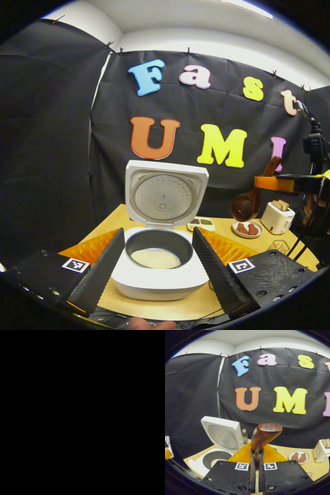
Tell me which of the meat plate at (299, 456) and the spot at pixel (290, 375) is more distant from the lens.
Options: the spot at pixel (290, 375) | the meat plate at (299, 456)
the spot at pixel (290, 375)
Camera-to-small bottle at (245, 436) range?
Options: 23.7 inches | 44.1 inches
23.7 inches
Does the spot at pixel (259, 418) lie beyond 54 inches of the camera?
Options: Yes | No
No
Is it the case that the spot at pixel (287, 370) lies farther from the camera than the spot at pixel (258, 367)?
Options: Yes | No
No
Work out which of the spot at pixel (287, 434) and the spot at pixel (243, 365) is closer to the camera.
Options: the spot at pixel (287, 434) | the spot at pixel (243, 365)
the spot at pixel (287, 434)
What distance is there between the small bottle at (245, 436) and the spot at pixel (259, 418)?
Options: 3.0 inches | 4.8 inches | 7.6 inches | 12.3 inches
12.3 inches
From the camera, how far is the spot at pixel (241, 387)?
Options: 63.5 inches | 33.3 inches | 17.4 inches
33.3 inches
